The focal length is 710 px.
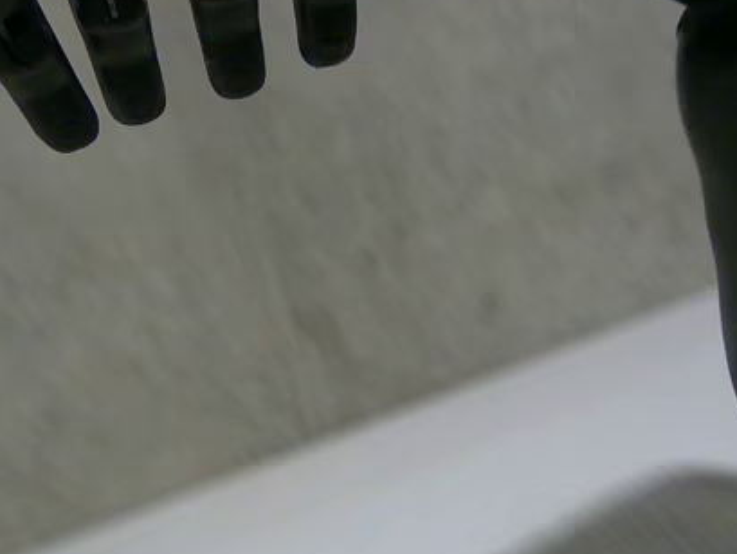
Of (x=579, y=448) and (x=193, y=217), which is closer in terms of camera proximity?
(x=579, y=448)

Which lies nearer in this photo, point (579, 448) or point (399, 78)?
point (579, 448)

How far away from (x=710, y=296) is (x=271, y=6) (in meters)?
0.56

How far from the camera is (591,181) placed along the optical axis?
0.77 meters

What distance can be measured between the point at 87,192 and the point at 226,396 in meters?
0.21

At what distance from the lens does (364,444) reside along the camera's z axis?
2.010ft

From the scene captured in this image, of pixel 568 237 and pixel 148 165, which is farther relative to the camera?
pixel 568 237

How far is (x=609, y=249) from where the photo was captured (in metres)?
0.78

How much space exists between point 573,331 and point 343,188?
0.965 feet

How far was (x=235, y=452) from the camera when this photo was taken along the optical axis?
61.6cm

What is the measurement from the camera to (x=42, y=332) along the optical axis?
56.2 centimetres

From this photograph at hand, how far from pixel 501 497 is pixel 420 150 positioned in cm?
35.9

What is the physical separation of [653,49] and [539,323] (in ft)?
1.10

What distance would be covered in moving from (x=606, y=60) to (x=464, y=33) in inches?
6.88

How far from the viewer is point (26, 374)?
0.56 m

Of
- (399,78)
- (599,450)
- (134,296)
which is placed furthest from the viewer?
(399,78)

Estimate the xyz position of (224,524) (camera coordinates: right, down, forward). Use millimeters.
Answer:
(-110, 188, 522)

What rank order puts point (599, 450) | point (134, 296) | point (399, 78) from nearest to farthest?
point (599, 450) < point (134, 296) < point (399, 78)

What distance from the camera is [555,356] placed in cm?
72.5

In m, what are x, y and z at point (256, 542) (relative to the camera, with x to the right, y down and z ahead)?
(-0.078, 0.185, 0.478)

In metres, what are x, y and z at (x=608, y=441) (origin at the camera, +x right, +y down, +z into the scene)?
(0.168, 0.115, 0.493)

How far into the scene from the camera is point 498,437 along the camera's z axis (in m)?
0.55

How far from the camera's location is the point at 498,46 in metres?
0.73
